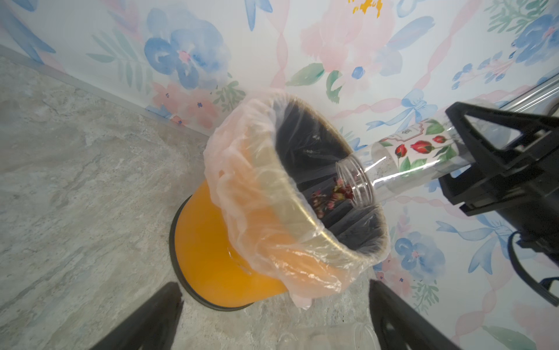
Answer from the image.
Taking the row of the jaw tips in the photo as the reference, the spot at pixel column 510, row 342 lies below it.
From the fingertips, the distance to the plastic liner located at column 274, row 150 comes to 0.106 meters.
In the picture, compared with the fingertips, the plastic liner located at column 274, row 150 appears higher.
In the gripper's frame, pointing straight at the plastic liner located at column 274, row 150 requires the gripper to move up.
